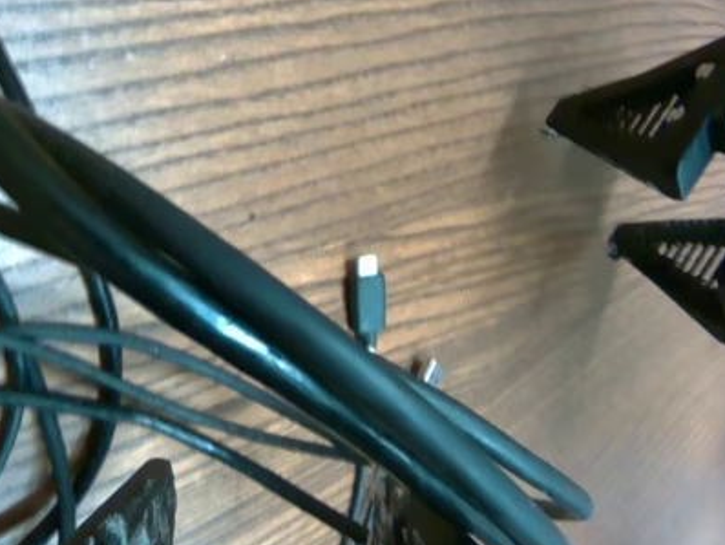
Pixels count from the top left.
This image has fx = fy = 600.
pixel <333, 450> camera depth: 0.215 m
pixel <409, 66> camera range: 0.237 m
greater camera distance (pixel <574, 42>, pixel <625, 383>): Pixel <625, 383>
